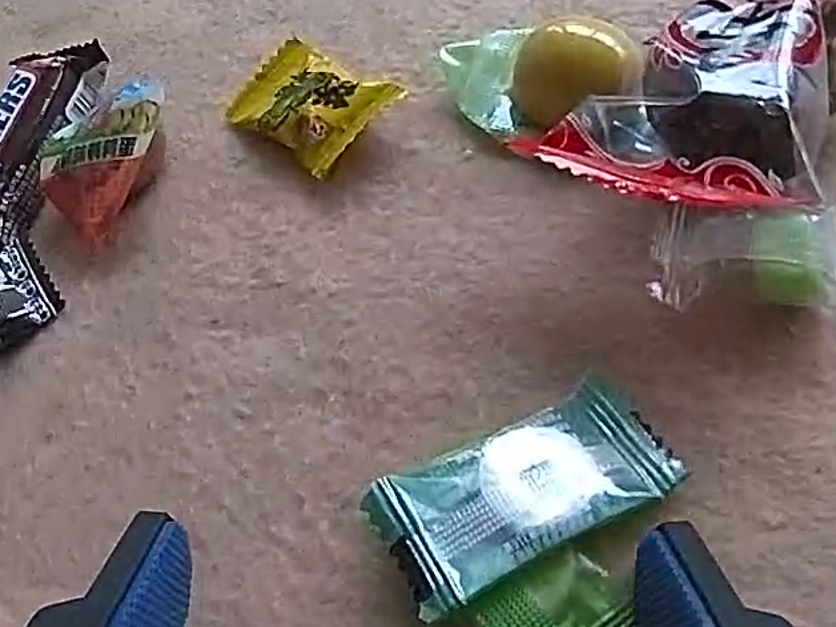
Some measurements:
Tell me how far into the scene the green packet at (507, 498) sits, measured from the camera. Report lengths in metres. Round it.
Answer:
Approximately 0.12 meters.
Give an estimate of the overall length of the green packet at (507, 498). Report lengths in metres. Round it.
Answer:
That's around 0.04 meters.
